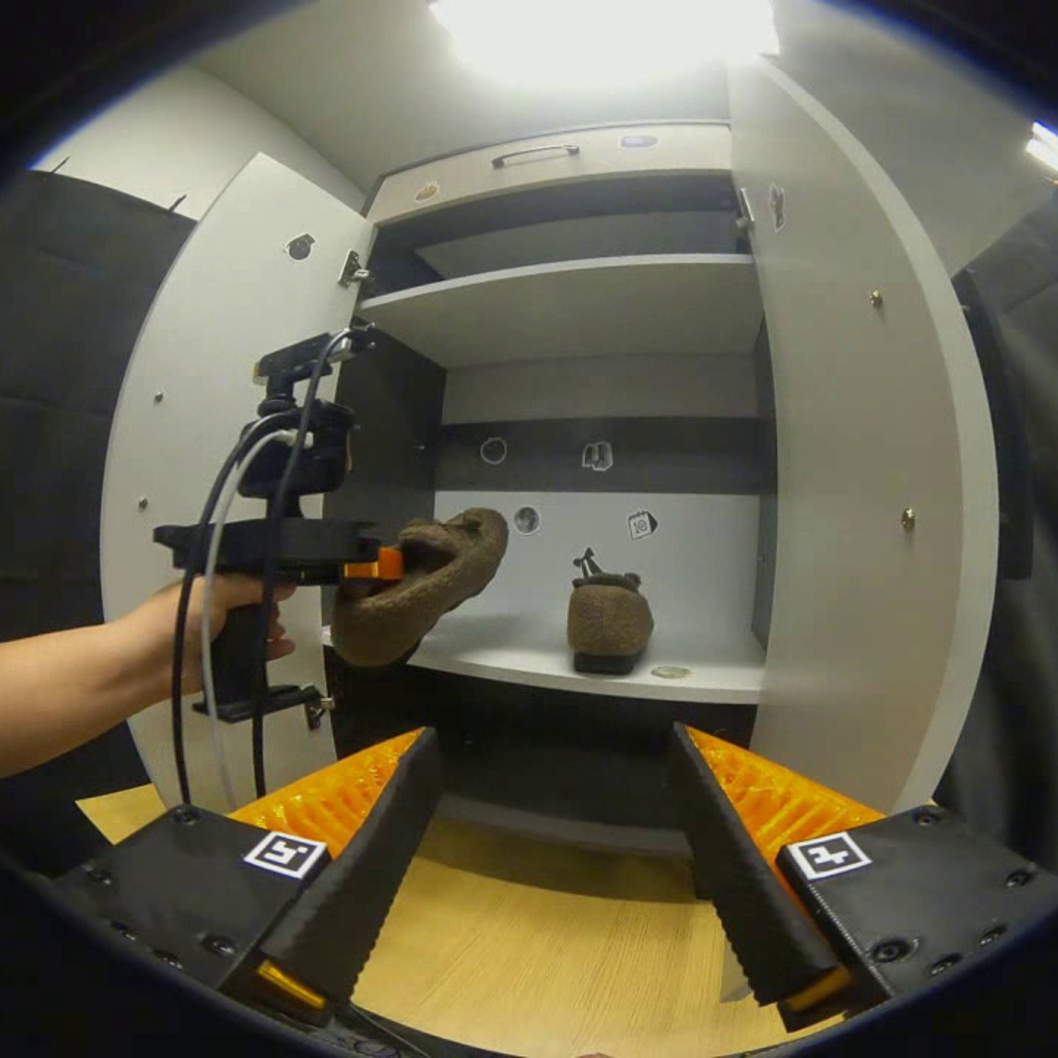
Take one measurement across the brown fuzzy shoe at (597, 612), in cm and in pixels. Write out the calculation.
Actual size ≈ 7.5 cm
Opposite edges: (567, 612), (650, 612)
Apparent size = 650 − 567 = 83 px
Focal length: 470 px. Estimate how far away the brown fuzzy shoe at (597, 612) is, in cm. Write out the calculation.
Distance = focal length × actual size / apparent size = 470 × 7.5 / 83 = 42.5 cm
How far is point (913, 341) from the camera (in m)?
0.11
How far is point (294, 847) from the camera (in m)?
0.06
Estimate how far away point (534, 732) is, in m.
0.61
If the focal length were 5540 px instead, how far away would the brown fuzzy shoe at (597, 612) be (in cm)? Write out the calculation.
Distance = focal length × actual size / apparent size = 5540 × 7.5 / 83 = 500.6 cm
